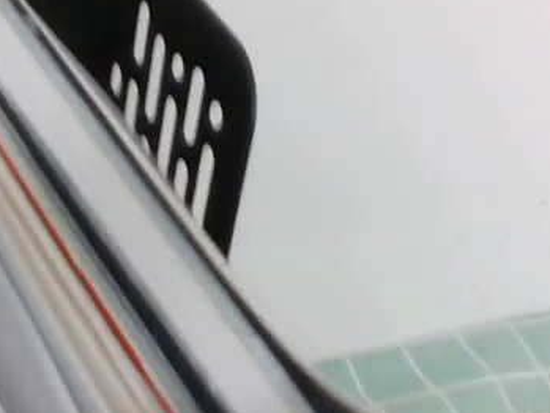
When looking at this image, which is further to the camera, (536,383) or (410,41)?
(536,383)

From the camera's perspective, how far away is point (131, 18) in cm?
32.7

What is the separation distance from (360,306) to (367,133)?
148 mm

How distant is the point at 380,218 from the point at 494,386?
206 mm

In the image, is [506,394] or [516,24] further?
[506,394]

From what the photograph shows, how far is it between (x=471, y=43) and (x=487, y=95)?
44mm

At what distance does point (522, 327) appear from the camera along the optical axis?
2.407ft

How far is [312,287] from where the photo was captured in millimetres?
537

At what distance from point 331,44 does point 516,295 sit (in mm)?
328

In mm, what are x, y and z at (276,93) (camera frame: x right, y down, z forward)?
(1, -49, 417)

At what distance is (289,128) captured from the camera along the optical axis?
0.436 m

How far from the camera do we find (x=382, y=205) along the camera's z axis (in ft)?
1.700

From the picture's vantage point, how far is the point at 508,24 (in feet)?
1.544

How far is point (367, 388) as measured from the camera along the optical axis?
2.040 ft

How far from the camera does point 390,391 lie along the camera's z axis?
0.627 metres

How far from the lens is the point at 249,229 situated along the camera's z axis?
471 millimetres

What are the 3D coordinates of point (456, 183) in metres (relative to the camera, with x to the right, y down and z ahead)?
(0.101, -0.013, 0.543)

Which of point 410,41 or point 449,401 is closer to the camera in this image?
point 410,41

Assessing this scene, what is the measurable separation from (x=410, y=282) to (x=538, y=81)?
147 mm

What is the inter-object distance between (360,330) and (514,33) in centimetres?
21.7

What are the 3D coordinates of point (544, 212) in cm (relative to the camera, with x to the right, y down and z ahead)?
(16.9, 0.4, 61.7)
